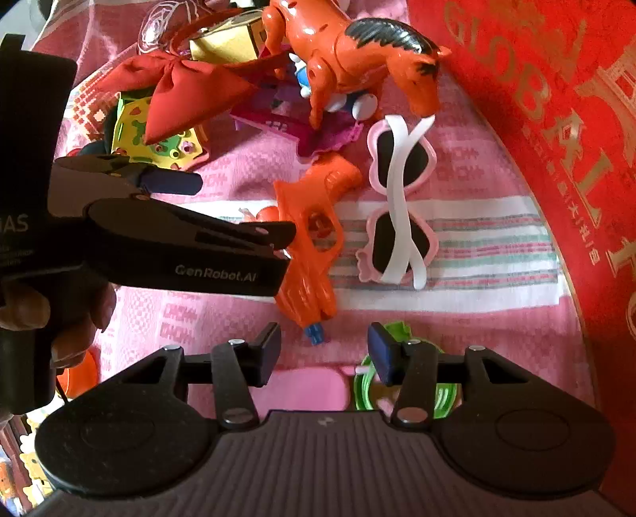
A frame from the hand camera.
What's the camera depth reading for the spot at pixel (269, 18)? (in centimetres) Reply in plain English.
The camera depth at the spot at pixel (269, 18) is 15.8 centimeters.

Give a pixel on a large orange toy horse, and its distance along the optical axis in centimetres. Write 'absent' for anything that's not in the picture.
(350, 56), 13.9 centimeters

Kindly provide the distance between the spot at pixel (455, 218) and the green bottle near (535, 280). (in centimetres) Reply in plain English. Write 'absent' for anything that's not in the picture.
absent

